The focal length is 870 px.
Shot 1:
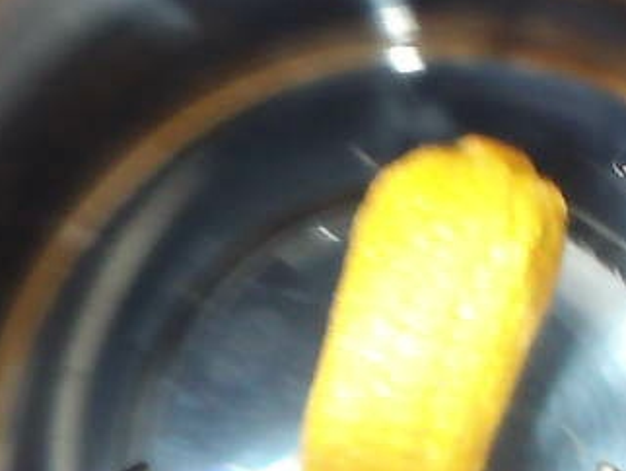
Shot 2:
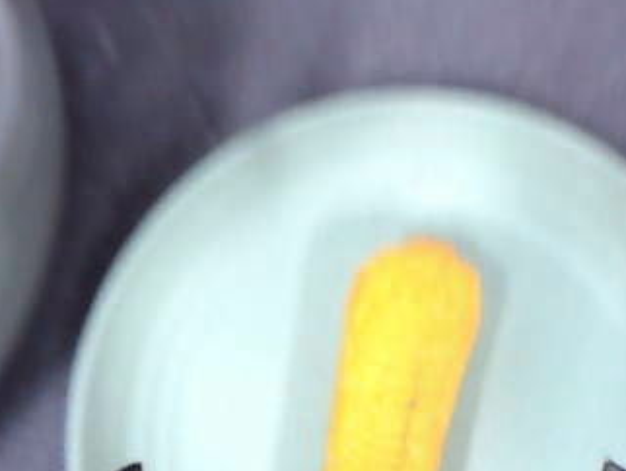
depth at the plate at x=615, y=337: 10.5 inches
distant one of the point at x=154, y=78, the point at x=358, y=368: The point at x=154, y=78
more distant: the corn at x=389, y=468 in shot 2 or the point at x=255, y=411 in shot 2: The point at x=255, y=411 in shot 2
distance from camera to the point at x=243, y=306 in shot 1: 8.9 inches
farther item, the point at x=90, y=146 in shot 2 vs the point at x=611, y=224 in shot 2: The point at x=90, y=146 in shot 2
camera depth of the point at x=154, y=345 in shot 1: 8.6 inches
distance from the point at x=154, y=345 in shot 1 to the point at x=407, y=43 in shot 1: 3.7 inches
